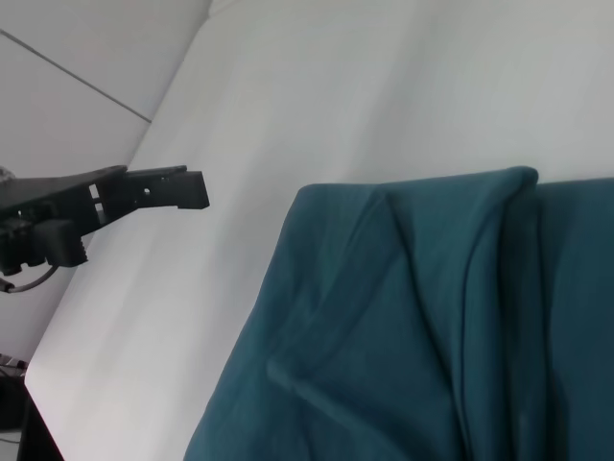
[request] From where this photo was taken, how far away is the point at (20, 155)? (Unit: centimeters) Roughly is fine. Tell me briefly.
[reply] The point at (20, 155) appears at a camera distance of 82 cm.
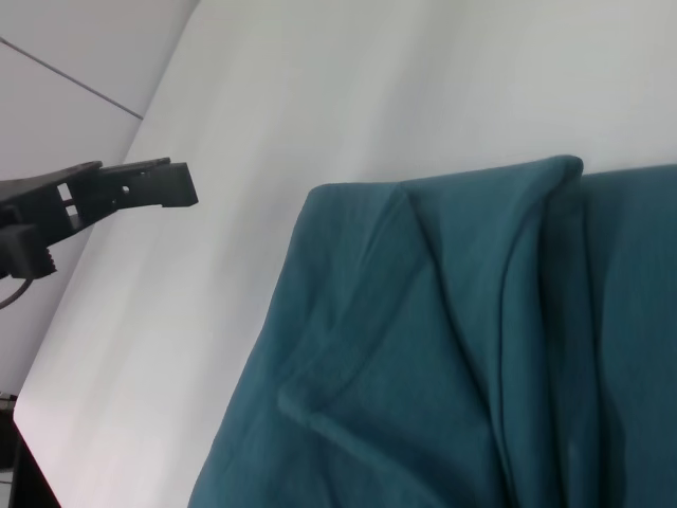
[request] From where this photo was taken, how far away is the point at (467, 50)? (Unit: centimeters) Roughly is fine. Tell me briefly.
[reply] The point at (467, 50) appears at a camera distance of 36 cm.
